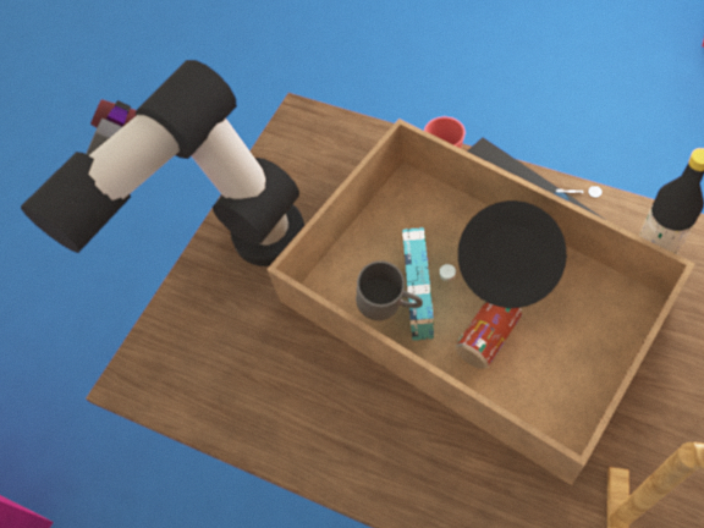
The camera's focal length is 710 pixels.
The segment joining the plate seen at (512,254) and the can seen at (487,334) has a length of 0.15 metres.
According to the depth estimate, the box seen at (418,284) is 1.22 metres from the camera.
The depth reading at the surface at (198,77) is 1.13 metres.
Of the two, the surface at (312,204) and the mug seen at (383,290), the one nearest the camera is the mug seen at (383,290).
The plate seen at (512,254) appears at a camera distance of 1.21 metres.
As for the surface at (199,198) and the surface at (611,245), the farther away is the surface at (199,198).
